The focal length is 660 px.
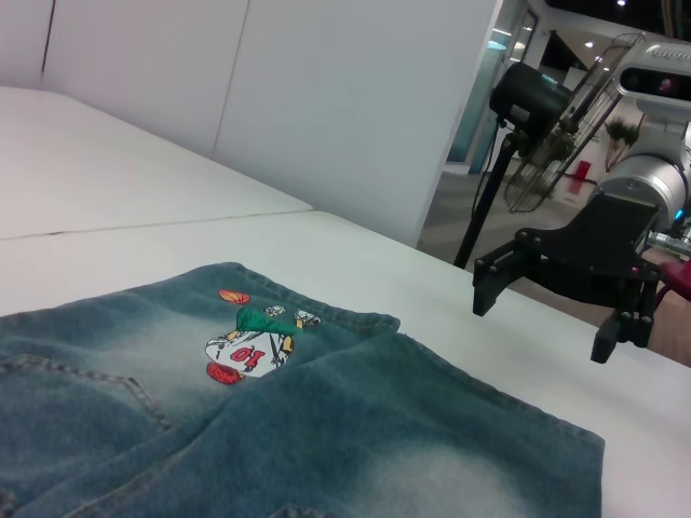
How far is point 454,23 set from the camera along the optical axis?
91.1 cm

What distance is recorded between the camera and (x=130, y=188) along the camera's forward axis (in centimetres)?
80.2

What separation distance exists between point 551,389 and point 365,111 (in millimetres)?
548

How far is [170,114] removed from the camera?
1147 millimetres

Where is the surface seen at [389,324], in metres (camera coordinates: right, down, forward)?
(0.043, 0.053, 0.566)

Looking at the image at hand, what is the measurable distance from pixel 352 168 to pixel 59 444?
75.0 centimetres

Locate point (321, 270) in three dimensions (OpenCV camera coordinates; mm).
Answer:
(-19, 9, 715)

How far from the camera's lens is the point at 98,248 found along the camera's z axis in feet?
1.93

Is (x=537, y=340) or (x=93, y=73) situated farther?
(x=93, y=73)

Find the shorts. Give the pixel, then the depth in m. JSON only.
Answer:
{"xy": [324, 432], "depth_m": 0.370}

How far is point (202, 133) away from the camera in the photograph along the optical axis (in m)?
1.12

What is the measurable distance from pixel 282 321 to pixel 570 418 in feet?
0.81

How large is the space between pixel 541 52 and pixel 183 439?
16.858ft

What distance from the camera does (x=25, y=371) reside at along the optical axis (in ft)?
1.19

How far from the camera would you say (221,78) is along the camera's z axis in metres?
1.09

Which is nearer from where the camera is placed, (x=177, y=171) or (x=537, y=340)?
(x=537, y=340)

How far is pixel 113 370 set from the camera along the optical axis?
1.284 feet

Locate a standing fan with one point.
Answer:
(561, 140)

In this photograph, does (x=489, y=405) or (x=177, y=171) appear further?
(x=177, y=171)
